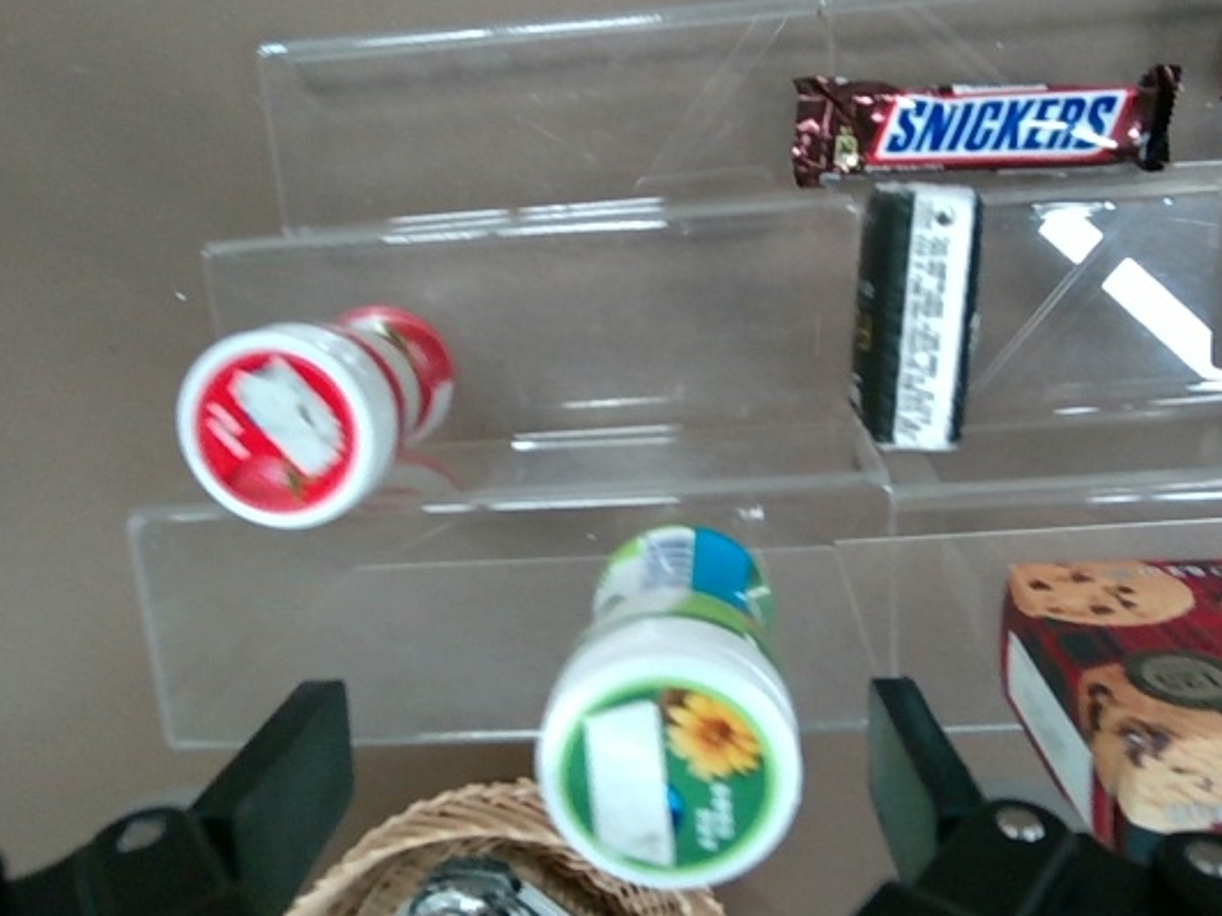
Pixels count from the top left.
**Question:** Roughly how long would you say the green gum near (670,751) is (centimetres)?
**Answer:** 9.4 cm end to end.

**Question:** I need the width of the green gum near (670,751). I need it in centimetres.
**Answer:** My estimate is 5.1 cm.

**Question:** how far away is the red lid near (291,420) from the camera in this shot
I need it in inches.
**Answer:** Maybe 9.3 in.

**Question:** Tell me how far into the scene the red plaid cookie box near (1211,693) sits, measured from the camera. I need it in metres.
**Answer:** 0.187 m, roughly.

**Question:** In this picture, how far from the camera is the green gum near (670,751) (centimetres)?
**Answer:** 18.0 cm from the camera.

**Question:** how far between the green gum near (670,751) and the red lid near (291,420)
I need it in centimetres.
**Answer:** Looks like 13.4 cm.

